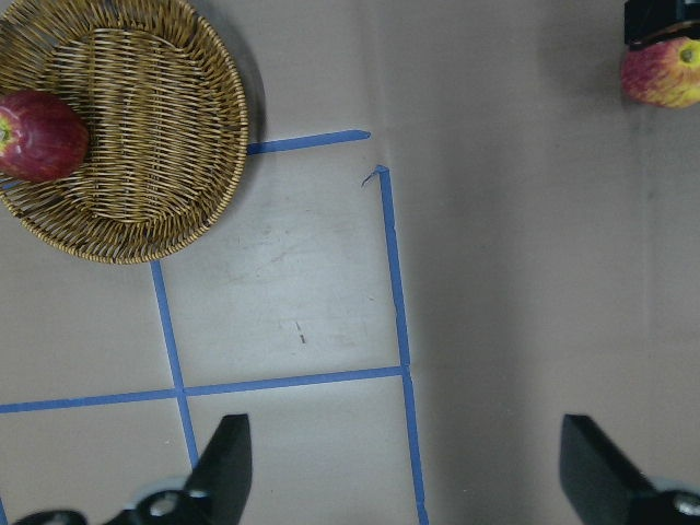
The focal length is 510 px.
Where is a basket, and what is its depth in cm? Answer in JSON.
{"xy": [142, 68], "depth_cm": 45.3}
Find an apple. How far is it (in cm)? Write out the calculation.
Position in the image: (45, 137)
Edges: (44, 92), (44, 181)
Apparent span = 181 − 92 = 89 px
Actual span ≈ 7.2 cm
Distance from the camera = focal length × actual span ÷ apparent span = 510 × 7.2 ÷ 89 = 41.3 cm
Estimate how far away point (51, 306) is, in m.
0.508
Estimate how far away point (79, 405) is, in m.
0.526
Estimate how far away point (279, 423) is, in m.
0.520
